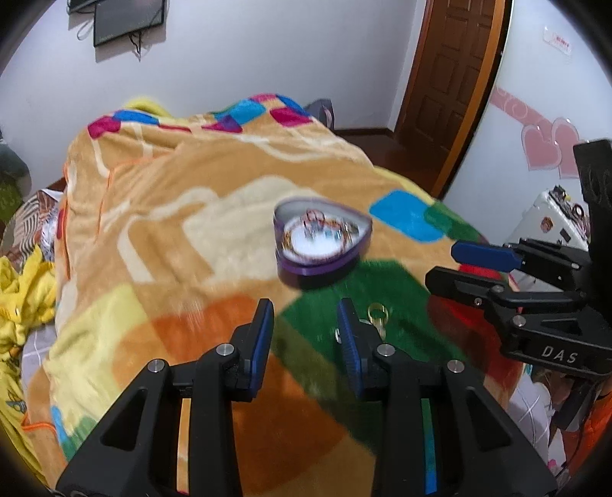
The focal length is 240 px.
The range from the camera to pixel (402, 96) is 170.6cm.
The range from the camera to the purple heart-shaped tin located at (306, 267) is 18.9cm.
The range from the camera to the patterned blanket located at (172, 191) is 26.8cm.
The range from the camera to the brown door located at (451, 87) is 123.8cm.
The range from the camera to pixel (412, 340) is 17.4cm.
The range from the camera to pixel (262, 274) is 21.5cm.
